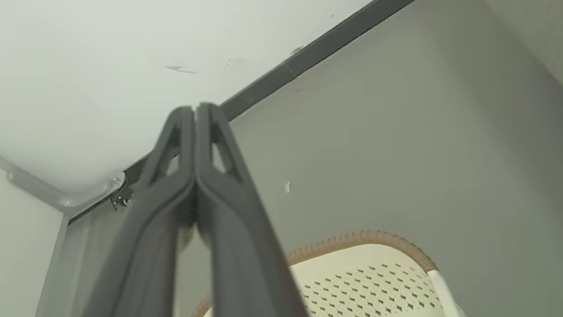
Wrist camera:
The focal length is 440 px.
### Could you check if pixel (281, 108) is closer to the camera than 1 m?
yes

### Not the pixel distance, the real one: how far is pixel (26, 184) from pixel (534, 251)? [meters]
around 0.915 m

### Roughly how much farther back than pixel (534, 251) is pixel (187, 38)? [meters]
around 0.247 m

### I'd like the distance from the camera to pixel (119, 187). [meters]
around 0.953 m

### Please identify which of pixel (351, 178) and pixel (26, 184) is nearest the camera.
pixel (351, 178)

